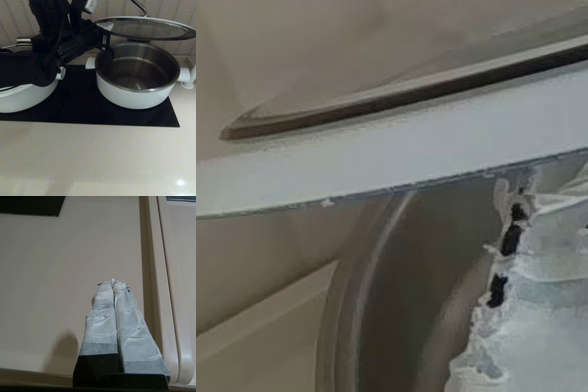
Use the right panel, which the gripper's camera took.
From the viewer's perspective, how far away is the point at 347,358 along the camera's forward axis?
288mm

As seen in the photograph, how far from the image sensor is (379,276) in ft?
1.012

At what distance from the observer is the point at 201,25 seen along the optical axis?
345 millimetres

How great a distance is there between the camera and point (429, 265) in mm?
328

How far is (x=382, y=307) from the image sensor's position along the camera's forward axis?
0.310 m

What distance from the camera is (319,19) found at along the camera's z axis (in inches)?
14.52

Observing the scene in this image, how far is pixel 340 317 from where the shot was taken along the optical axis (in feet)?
0.968

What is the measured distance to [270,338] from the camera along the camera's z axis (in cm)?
42.2
